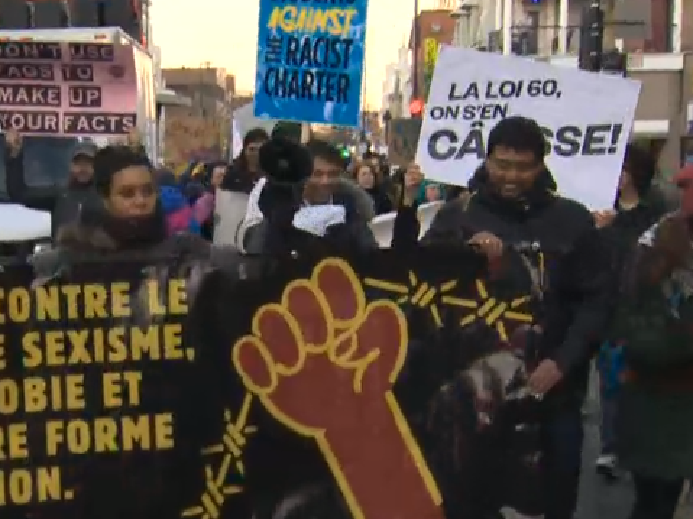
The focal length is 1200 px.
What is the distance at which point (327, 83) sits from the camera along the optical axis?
7.94 m

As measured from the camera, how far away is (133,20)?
14.8 meters

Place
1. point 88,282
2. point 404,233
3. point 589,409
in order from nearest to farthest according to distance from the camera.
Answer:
1. point 88,282
2. point 404,233
3. point 589,409

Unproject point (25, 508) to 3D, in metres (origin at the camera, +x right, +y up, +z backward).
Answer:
(-1.02, -0.79, -3.74)

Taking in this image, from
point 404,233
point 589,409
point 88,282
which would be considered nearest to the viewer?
point 88,282

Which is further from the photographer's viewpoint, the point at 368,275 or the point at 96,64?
the point at 96,64

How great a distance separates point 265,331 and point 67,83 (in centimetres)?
616

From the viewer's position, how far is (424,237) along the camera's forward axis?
14.3 feet

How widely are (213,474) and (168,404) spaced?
10.9 inches

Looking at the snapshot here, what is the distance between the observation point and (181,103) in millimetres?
22818

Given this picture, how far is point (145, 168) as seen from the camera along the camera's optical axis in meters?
4.05

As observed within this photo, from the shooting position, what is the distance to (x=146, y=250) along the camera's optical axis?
3947 mm

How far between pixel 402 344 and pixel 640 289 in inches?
36.0

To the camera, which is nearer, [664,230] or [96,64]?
[664,230]

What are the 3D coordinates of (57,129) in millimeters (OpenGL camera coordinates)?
(-2282, 1029, -9365)

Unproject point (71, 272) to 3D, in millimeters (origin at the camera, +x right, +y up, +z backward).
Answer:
(-865, -41, -3738)

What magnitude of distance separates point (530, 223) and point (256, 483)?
136 cm

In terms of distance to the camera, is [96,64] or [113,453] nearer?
[113,453]

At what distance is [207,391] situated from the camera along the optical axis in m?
3.83

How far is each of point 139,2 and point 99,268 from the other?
484 inches

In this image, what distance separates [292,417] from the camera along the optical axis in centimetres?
388

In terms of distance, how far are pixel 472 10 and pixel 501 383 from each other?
43.6 m

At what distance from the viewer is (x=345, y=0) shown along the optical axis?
7959 mm
